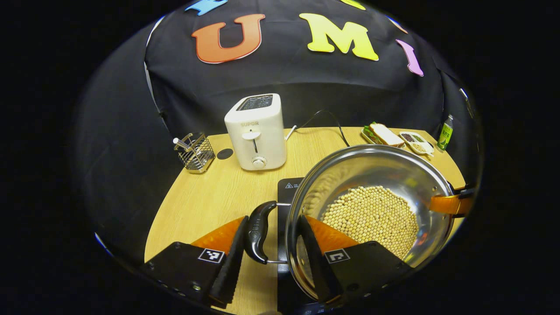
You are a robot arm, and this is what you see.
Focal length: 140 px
Query: Please determine how far apart point 331,127 and point 251,122 are. [millimeters] Format: JSON
Result: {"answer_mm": 366}
Query: Please determine how far apart point 253,120 and point 312,194 are. [millimeters] Format: JSON
Result: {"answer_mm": 176}
Query: Please determine how far apart point 300,138 and point 384,122 are. [millimeters] Format: JSON
Result: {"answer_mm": 496}
Query: Which of point 251,122 and point 312,194 is at the front, depth-wise? Format: JSON
Result: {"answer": "point 312,194"}
Query: farther from camera: point 300,138 than point 384,122? Format: JSON
Result: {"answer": false}
Query: Which is farther away in this picture, point 253,120 or point 331,127? Format: JSON
Result: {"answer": "point 331,127"}
Query: depth from camera for point 167,168
[millimeters] Format: JSON
Result: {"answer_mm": 496}
